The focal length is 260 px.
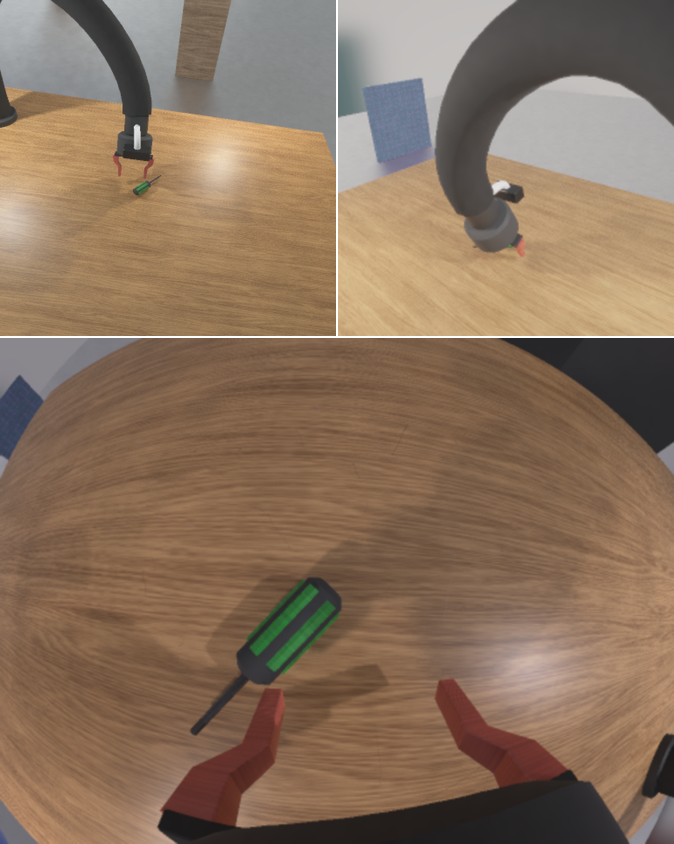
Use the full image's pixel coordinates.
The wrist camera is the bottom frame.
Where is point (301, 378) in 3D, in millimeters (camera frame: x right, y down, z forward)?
(-25, -150, 141)

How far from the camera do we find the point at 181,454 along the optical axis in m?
0.127

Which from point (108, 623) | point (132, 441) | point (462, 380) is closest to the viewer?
point (108, 623)

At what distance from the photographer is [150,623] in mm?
109

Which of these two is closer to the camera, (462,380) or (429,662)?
(429,662)

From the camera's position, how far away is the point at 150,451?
0.128 metres

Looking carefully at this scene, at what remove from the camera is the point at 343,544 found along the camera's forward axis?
0.392 ft

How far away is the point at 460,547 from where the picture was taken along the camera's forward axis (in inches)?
4.78

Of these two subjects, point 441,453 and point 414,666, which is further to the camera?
point 441,453

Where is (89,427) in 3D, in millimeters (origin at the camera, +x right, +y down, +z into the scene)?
(-237, -156, 135)

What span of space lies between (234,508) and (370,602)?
0.266 ft

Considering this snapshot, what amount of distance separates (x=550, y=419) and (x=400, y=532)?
0.731 ft

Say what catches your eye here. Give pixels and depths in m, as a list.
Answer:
- screwdriver [280, 639]: 0.092 m

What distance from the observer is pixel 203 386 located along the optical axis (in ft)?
0.457

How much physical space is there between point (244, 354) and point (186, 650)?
23.2cm

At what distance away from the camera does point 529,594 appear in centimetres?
11.9

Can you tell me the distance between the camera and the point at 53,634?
0.103m

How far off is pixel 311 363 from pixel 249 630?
19.3cm
